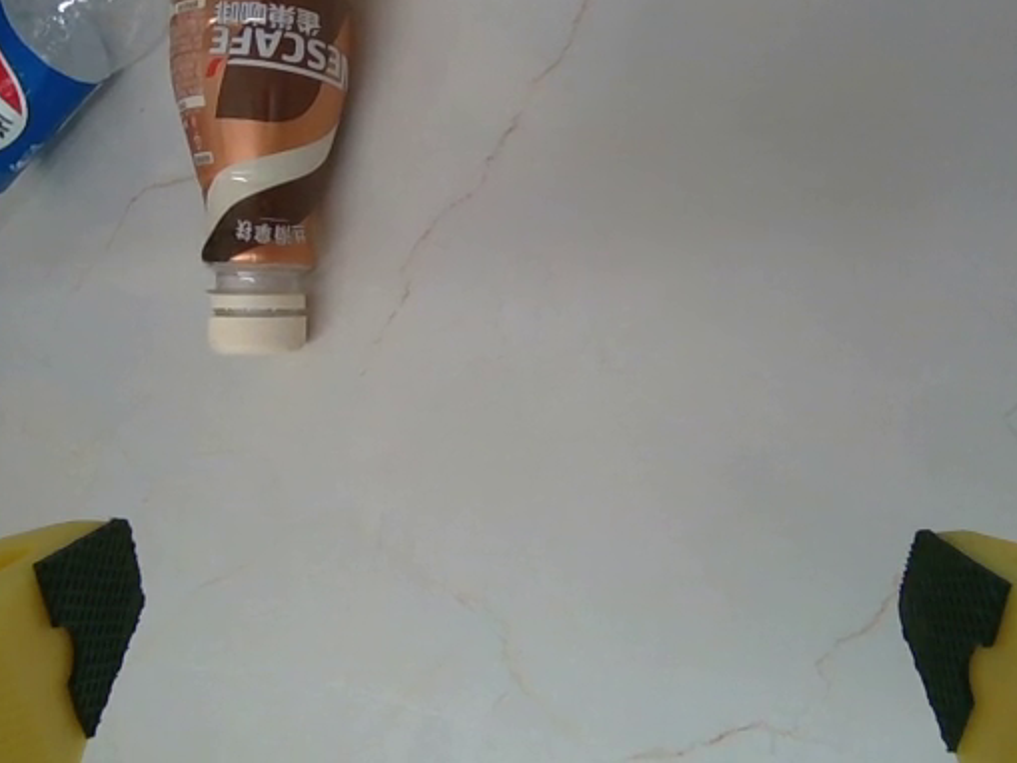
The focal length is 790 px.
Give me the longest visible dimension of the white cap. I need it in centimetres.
3.1 cm.
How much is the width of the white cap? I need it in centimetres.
Close to 1.9 cm.
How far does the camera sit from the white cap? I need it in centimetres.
It's roughly 25.5 cm from the lens.
